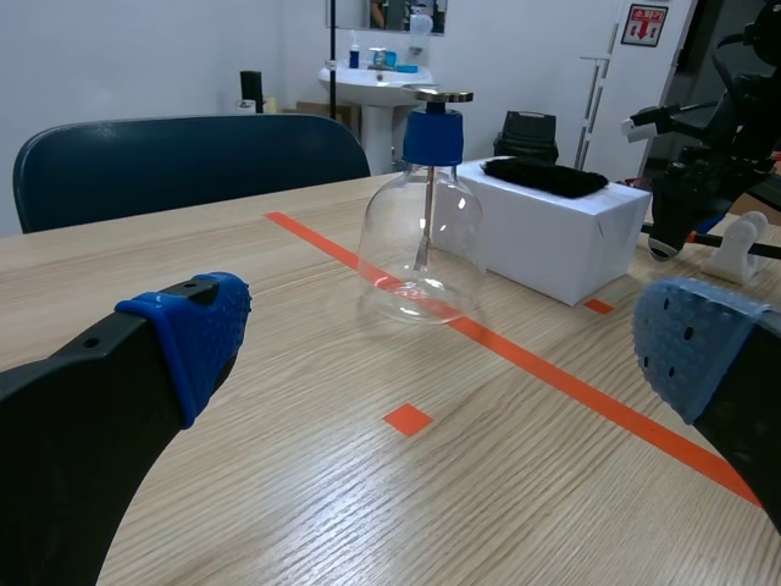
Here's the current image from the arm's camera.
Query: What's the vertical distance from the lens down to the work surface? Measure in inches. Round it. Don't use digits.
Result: Seven inches
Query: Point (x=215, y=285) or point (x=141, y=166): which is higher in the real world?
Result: Point (x=215, y=285)
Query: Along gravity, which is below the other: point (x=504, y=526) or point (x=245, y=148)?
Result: Point (x=504, y=526)
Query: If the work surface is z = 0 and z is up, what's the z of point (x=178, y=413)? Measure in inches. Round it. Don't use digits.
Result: Four inches
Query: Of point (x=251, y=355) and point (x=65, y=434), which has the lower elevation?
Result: Point (x=251, y=355)
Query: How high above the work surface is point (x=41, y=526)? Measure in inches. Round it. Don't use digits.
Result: Five inches
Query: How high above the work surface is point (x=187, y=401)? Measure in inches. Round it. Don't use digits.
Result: Five inches
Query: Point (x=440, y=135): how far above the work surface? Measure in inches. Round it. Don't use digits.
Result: Five inches
